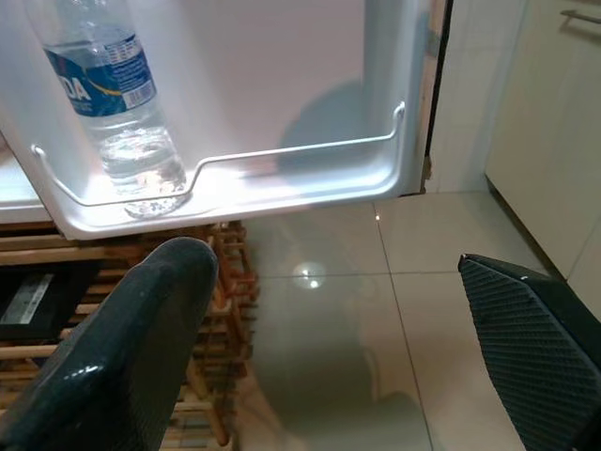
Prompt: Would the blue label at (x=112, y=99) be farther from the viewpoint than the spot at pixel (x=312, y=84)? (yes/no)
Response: no

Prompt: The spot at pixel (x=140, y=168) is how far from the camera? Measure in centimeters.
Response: Close to 29.6 cm.

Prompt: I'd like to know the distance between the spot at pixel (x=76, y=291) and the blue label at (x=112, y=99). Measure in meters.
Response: Around 0.425 m, point to point.

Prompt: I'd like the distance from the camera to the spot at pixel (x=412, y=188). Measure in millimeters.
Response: Roughly 340 mm from the viewpoint.

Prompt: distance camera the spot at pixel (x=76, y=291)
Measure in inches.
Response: It's about 22.6 in away.

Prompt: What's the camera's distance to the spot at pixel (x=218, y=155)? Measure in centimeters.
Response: I'd estimate 35.0 cm.

